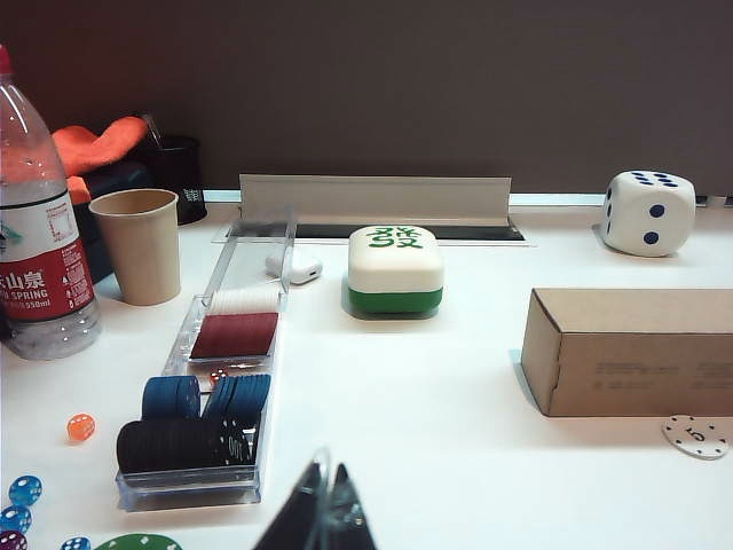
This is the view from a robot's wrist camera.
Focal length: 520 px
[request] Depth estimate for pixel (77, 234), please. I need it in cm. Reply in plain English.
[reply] Looking through the camera, pixel (77, 234) is about 40.1 cm away.
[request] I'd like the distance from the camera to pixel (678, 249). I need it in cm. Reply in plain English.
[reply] The distance between the lens and pixel (678, 249) is 60.2 cm.
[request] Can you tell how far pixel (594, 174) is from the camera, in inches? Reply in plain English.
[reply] The z-distance from the camera to pixel (594, 174) is 29.0 in.
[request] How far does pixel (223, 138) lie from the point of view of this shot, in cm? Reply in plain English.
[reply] The z-distance from the camera to pixel (223, 138) is 71.2 cm.
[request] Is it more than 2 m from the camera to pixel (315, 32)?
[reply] Nope
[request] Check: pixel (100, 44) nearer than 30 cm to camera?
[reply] Nope
